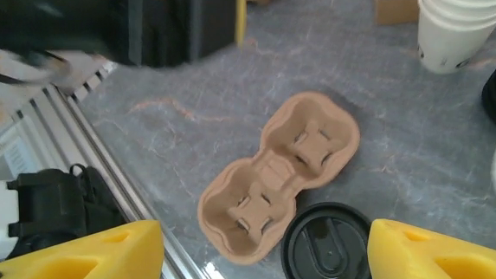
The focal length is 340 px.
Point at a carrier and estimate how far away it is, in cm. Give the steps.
Position in the image: (279, 175)
Endpoints: (214, 246), (340, 108)
Apparent size = √((340 - 214)² + (246 - 108)²) = 187 px
True size ≈ 21.1 cm
Depth = focal length · true size / apparent size = 340 · 21.1 / 187 = 38.4 cm
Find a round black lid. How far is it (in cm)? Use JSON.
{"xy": [330, 256], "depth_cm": 28.5}
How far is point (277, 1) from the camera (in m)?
0.552
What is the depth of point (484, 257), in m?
0.069
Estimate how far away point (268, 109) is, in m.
0.474
